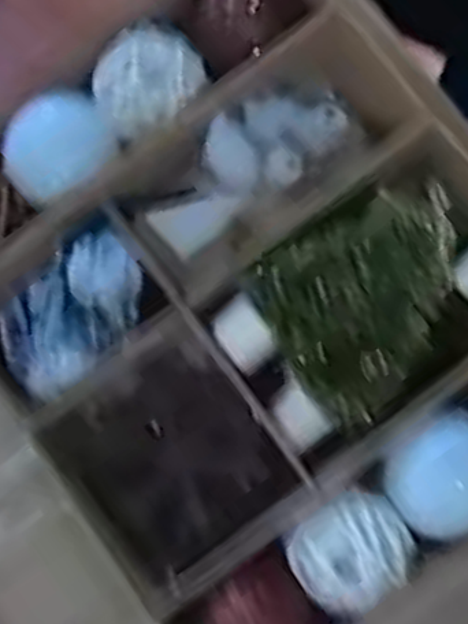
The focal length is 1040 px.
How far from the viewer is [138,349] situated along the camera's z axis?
330mm

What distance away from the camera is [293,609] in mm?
316

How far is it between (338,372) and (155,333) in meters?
0.059

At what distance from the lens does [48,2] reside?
0.213m

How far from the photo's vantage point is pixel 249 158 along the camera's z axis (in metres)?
0.352

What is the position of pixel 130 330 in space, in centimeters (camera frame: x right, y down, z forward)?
(-3.3, 0.6, 33.2)

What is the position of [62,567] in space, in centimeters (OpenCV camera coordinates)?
(-5.8, 8.6, 35.9)

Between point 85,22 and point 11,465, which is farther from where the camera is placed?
point 11,465

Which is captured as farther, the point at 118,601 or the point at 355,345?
the point at 118,601

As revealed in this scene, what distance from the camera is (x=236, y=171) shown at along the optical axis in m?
0.354

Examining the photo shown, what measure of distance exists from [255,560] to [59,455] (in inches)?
2.71

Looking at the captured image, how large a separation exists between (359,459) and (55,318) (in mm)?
106

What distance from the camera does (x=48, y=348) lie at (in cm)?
33.3

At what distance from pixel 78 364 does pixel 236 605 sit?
8.7cm

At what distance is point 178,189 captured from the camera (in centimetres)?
35.5

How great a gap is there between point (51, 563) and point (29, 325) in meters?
0.083

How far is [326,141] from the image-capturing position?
0.363 metres

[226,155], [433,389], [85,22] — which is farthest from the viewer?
[226,155]

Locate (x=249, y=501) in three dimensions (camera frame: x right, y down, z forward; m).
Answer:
(0.005, 0.061, 0.337)

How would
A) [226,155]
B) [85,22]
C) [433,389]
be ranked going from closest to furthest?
[85,22] → [433,389] → [226,155]

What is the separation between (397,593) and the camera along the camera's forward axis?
1.039 ft

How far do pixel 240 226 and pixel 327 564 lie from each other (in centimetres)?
11.7
